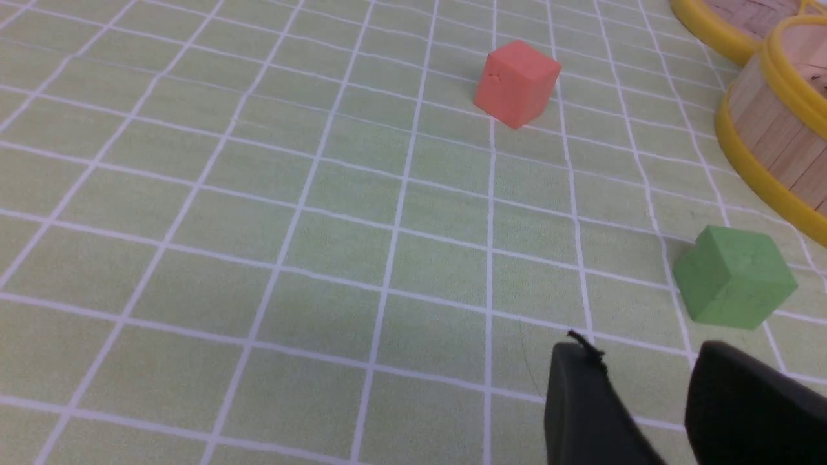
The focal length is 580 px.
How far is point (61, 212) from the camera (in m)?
0.26
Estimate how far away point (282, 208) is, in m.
0.29
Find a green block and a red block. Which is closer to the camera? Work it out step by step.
Green block: at (734, 278), depth ~ 27.8 cm
Red block: at (517, 84), depth ~ 35.6 cm
Compare the depths: 27.8 < 35.6
Answer: green block
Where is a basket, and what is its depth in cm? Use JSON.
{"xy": [775, 148], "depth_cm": 37.3}
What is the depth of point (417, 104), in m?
0.37
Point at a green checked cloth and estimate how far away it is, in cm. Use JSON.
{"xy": [258, 258], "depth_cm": 26.4}
